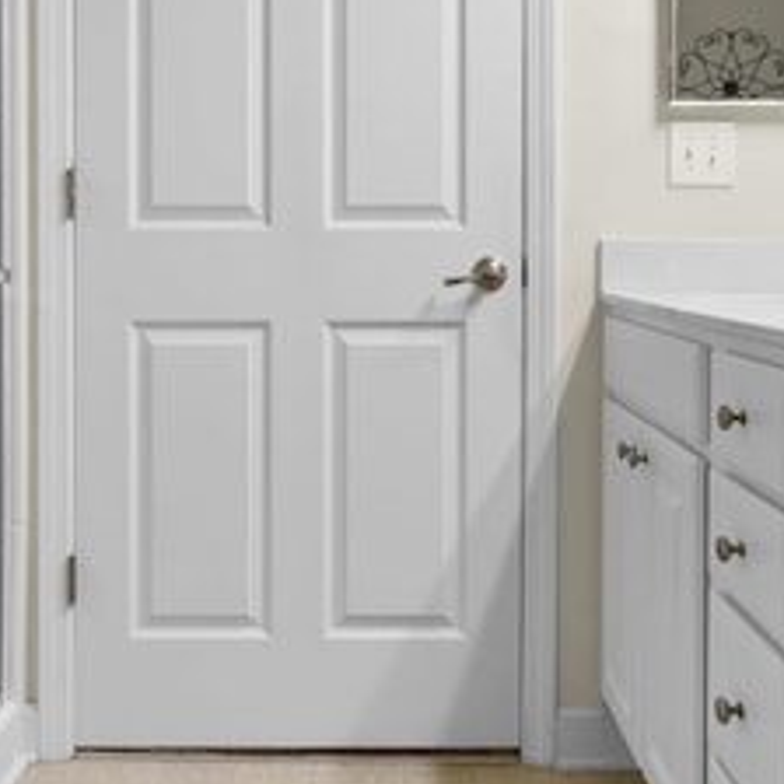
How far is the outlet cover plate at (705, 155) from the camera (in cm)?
223.6
